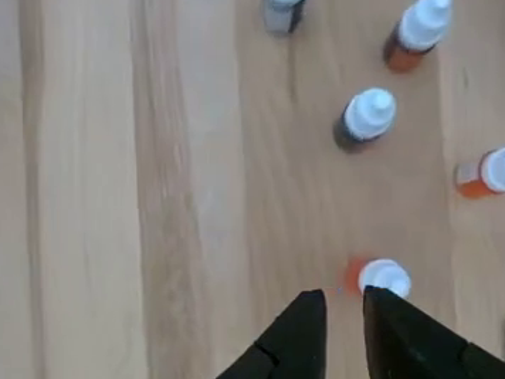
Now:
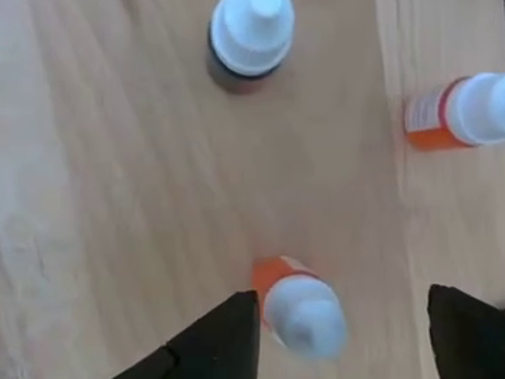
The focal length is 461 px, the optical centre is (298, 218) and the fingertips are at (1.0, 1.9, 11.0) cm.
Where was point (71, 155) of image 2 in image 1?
[249, 190]
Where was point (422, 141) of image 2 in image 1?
[467, 190]
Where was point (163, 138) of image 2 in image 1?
[304, 177]
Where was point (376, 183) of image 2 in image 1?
[435, 217]
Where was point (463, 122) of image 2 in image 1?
[491, 176]
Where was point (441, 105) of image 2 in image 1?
[479, 167]
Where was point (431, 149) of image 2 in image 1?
[474, 197]
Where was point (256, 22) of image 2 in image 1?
[375, 111]
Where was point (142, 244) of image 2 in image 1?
[284, 253]
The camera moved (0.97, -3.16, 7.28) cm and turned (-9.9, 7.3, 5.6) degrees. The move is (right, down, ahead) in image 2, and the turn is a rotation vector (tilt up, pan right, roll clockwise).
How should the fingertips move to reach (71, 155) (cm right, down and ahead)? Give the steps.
Same point in image 1: (249, 190)
Lens distortion: small
With the camera's turn undone = (249, 190) rotated by (9.9, -7.3, -5.6) degrees = (180, 115)
Shift in x = 180 - 71 = 109 px
Pixels from centre = 180 - 298 = -118 px
Depth = (focal length * move right - pixels from centre * move ahead) / shift = (461 * 0.97 - (-118) * 7.28) / 109 = (447.17 - (-859.04)) / 109 = 1306.21 / 109 = 12.0 cm
Right of the camera = (x - centre x) * depth / focal length = (71 - 298) * 12.0 / 461 = -5.9 cm
Down from the camera = (y - centre y) * depth / focal length = (155 - 218) * 12.0 / 461 = -1.6 cm
Offset = (right, down, depth) - fingertips = (-5.9, -1.6, 12.0) - (1.0, 1.9, 11.0) = (-6.9, -3.5, 1.0) cm
Between the fingers? no
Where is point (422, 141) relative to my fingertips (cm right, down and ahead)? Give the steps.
Same point in image 1: (467, 190)
Lens distortion: small
With the camera's turn undone = (467, 190) rotated by (9.9, -7.3, -5.6) degrees = (399, 97)
Shift in y = 97 - 141 = -44 px
Pixels from centre = 97 - 218 = -121 px
Depth = (focal length * move down - pixels from centre * move ahead) / shift = (461 * (-3.16) - (-121) * 7.28) / (-44) = (-1456.76 - (-880.88)) / (-44) = -575.88 / (-44) = 13.1 cm
Right of the camera = (x - centre x) * depth / focal length = (422 - 298) * 13.1 / 461 = 3.5 cm
Down from the camera = (y - centre y) * depth / focal length = (141 - 218) * 13.1 / 461 = -2.2 cm
Offset = (right, down, depth) - fingertips = (3.5, -2.2, 13.1) - (1.0, 1.9, 11.0) = (2.5, -4.1, 2.1) cm
Between the fingers? no
